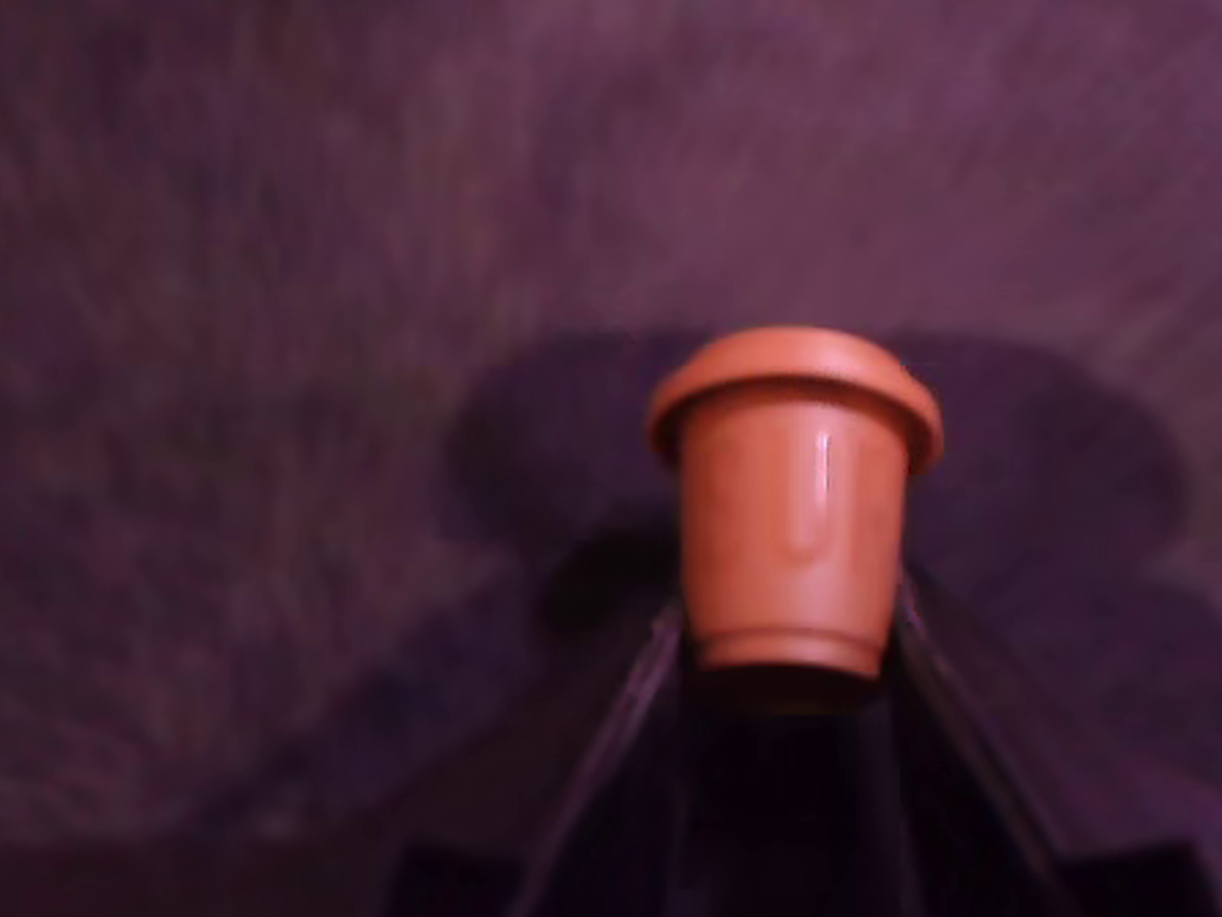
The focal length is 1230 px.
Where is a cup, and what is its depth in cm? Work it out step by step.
Position in the image: (795, 432)
Opposite edges: (782, 666), (800, 328)
Size in pixels = sqrt((800 - 782)^2 + (666 - 328)^2) = 338 px
Actual size ≈ 3.2 cm
Depth = focal length * actual size / size in pixels = 1230 * 3.2 / 338 = 11.6 cm
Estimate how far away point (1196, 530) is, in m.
0.159
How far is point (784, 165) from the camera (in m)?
0.185
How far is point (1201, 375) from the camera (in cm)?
17.4
